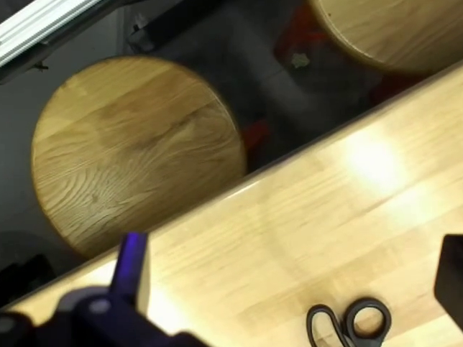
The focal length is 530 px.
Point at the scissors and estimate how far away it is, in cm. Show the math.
Pixel: (361, 345)
Edges: (309, 340), (386, 334)
Apparent span = √((386 − 309)² + (340 − 334)²) = 77 px
Real span ≈ 6.4 cm
Depth = focal length × real span ÷ apparent span = 530 × 6.4 ÷ 77 = 44.1 cm
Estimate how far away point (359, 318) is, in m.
0.453
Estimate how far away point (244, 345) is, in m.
0.471
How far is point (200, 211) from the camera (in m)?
0.460
